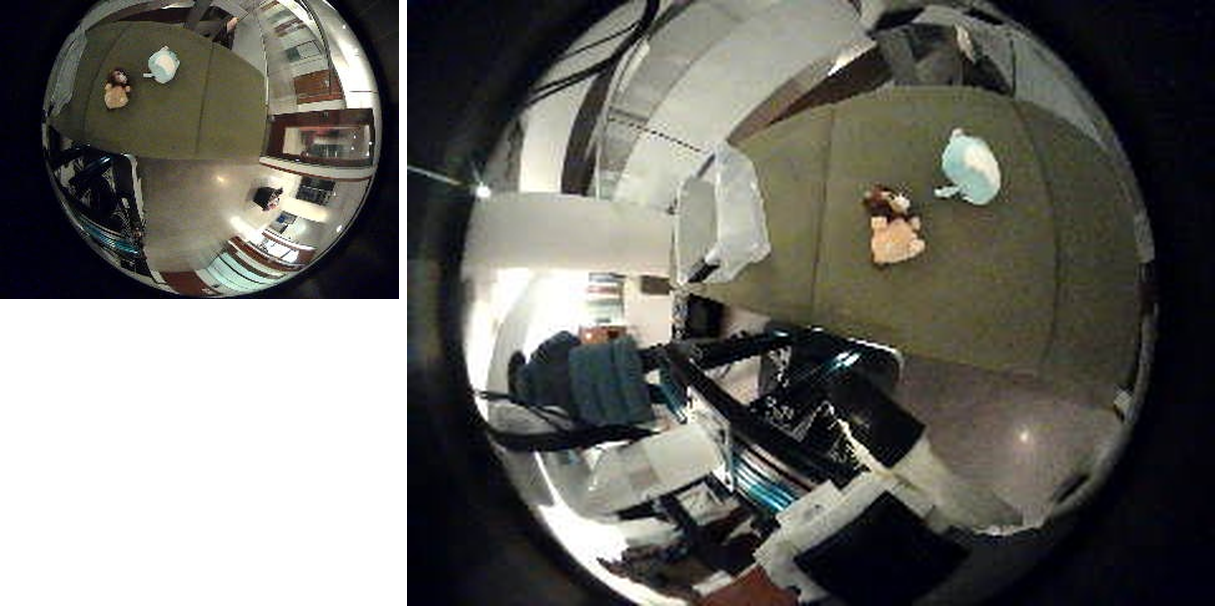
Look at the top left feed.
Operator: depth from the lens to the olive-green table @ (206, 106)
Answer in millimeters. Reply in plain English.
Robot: Roughly 456 mm from the viewpoint.
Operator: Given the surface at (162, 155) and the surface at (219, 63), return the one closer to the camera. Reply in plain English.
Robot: The surface at (162, 155) is closest.
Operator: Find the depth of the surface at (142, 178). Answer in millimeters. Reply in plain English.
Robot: It's 634 mm away.
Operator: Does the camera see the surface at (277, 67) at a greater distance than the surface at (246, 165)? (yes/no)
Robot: yes
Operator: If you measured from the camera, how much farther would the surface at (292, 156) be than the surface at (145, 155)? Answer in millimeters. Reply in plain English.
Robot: The surface at (292, 156) sits 789 mm further back.
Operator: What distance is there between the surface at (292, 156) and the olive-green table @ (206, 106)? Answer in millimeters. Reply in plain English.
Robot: It's about 1540 mm.
